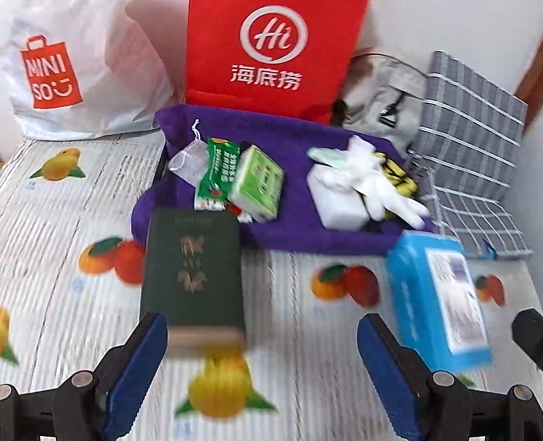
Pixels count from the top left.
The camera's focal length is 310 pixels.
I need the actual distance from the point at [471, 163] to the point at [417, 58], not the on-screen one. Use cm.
roughly 19.5 cm
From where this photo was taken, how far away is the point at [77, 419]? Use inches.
roughly 2.0 in
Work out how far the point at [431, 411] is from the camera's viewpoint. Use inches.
roughly 2.4 in
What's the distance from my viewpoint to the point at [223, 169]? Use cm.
roughly 36.6 cm
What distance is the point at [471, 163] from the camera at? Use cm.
roughly 43.2 cm
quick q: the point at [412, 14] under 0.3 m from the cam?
no
